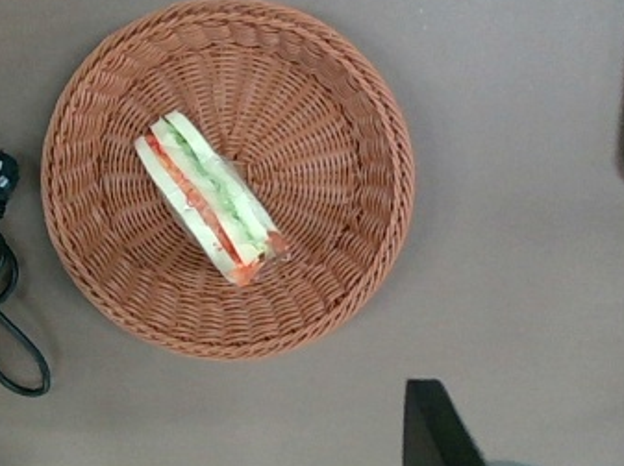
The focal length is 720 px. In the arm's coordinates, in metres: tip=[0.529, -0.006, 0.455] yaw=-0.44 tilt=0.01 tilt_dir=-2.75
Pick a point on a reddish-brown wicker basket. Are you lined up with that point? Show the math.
Reddish-brown wicker basket: at (282, 95)
Going straight down, the gripper lands at: (240, 129)
Offset right in the picture: about 0.036 m
Offset up in the picture: about 0.028 m
Picture right, in the arm's axes = (cos(yaw), sin(yaw)) = (cos(-0.44), sin(-0.44)) = (0.905, -0.426)
Picture up, in the arm's axes = (-sin(yaw), cos(yaw)) = (0.426, 0.905)
Move = offset right * picture right + offset up * picture up = 0.036 * (0.905, -0.426) + 0.028 * (0.426, 0.905) = (0.045, 0.010) m
Target = tip + move = (0.529, -0.006) + (0.045, 0.010) = (0.574, 0.004) m
Length of the move = sqrt(0.045^2 + 0.010^2) = 0.046 m
Lined up (within 0.02 m)? 0.046 >= 0.02, so no
